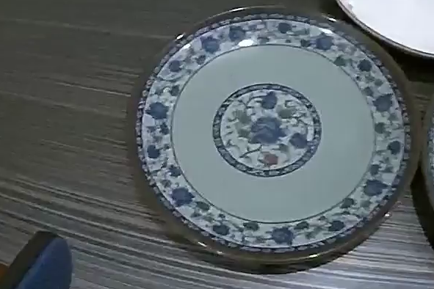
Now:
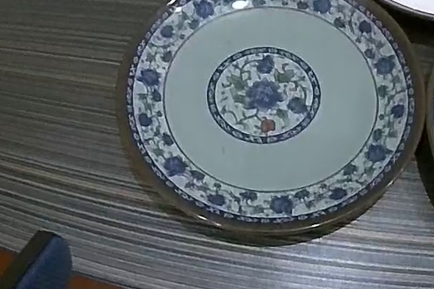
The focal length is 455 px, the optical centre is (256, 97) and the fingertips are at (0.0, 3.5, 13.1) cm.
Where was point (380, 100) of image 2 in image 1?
[378, 136]
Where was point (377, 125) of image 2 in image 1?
[374, 160]
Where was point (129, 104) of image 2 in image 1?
[139, 136]
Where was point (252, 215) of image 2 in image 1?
[255, 245]
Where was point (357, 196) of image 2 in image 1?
[355, 228]
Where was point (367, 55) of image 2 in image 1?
[366, 93]
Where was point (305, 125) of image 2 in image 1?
[306, 160]
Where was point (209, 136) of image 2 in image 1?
[214, 169]
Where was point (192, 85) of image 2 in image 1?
[198, 119]
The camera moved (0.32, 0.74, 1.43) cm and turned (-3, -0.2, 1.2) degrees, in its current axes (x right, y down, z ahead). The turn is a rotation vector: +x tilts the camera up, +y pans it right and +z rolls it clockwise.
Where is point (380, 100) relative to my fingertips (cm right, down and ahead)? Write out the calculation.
Same point in image 1: (378, 136)
Lens distortion: too large to triangulate
Depth ≈ 28.4 cm
Right of the camera ≈ 7.9 cm
Down from the camera ≈ 0.2 cm
From the fingertips = (right, down, depth) - fingertips = (7.9, 0.2, 28.4) - (0.0, 3.5, 13.1) = (7.9, -3.3, 15.3) cm
Between the fingers? no
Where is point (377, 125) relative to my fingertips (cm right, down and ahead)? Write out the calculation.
Same point in image 1: (374, 160)
Lens distortion: small
Without the rotation = (374, 160) rotated by (3, 0.2, -1.2) degrees = (376, 133)
Shift in y = 133 - 125 = 8 px, too small to triangulate
Depth ≈ 27.5 cm
Right of the camera ≈ 7.5 cm
Down from the camera ≈ 1.7 cm
From the fingertips = (right, down, depth) - fingertips = (7.5, 1.7, 27.5) - (0.0, 3.5, 13.1) = (7.5, -1.8, 14.4) cm
Between the fingers? no
